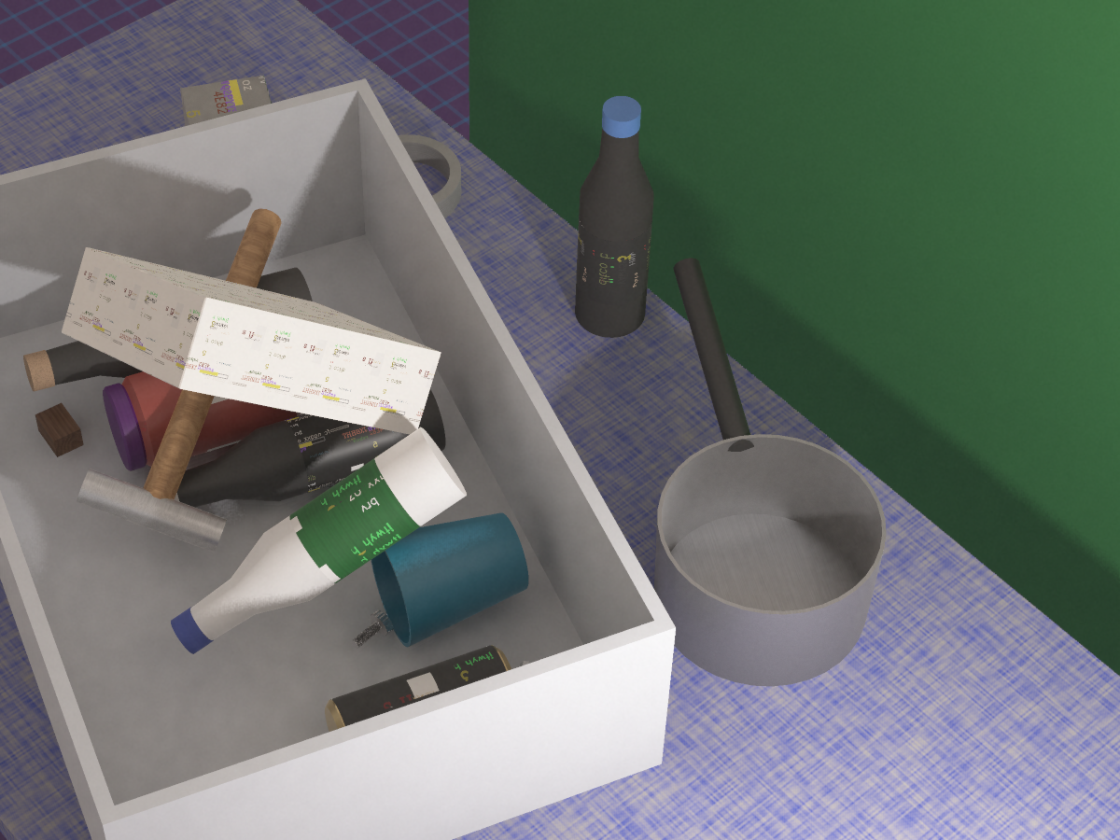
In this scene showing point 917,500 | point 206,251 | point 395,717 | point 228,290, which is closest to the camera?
point 395,717

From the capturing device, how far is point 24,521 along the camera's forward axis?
188.3cm

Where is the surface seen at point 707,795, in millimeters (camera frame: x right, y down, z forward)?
(106, 272, 1739)

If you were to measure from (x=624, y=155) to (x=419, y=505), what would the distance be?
350 mm

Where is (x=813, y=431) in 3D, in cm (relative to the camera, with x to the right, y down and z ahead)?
(20.7, 1.0, 196.7)

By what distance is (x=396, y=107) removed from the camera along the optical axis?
7.250ft

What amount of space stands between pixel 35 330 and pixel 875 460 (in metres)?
0.890

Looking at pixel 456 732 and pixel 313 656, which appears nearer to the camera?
pixel 456 732

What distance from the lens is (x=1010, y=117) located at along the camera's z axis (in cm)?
203.3

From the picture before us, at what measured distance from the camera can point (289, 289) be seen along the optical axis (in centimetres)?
195.0

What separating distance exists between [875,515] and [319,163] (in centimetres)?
56.4

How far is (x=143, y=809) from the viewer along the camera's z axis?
1525 mm

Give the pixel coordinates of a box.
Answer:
(248, 343)

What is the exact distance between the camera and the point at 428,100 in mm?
3529

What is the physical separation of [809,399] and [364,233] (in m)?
0.604

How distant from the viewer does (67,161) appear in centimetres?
190.8

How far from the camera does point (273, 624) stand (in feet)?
5.987

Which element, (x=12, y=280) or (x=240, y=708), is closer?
(x=240, y=708)

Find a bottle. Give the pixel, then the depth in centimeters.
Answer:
(295, 458), 186.4 centimeters
